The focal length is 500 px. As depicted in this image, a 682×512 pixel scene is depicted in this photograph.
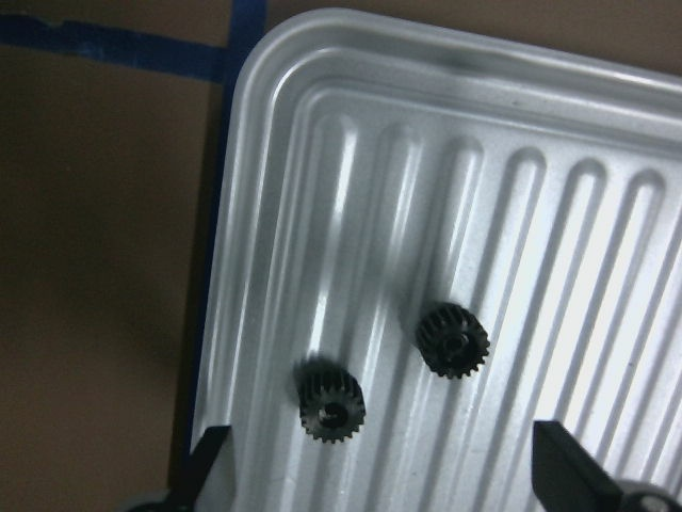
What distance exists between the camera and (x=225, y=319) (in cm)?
16.0

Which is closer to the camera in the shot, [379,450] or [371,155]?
[371,155]

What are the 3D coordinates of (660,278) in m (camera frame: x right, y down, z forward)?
(0.108, 0.008, 0.168)

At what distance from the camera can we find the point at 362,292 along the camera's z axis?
16.4cm

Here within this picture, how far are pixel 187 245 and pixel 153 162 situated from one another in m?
0.028

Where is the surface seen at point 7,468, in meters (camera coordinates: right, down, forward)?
(-0.120, 0.076, 0.176)

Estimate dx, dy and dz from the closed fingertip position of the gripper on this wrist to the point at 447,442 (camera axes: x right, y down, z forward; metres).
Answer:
(0.026, 0.010, 0.020)

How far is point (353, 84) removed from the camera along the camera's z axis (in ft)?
0.485

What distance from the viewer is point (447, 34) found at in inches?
5.36

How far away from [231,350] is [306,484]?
0.060 meters

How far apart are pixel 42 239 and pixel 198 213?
0.050 m

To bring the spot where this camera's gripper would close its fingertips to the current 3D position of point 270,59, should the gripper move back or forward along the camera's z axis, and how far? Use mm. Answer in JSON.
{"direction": "back", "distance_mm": 24}

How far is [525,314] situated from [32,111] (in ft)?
0.554

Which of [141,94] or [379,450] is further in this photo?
[379,450]

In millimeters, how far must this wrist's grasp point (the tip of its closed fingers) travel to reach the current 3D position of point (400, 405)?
18

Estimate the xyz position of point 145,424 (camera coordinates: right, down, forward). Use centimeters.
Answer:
(-6.9, 5.9, 17.4)

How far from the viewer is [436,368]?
15.9 cm

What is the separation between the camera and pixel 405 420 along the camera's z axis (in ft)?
0.580

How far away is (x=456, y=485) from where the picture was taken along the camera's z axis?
185mm

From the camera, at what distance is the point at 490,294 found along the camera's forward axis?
6.56 inches

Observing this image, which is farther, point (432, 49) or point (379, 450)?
point (379, 450)

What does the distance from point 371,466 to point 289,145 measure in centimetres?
11.8

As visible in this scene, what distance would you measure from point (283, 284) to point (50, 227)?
75 mm

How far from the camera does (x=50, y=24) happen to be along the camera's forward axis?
0.142 m

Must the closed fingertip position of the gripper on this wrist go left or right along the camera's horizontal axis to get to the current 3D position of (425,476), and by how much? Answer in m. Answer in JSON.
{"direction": "right", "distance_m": 0.019}
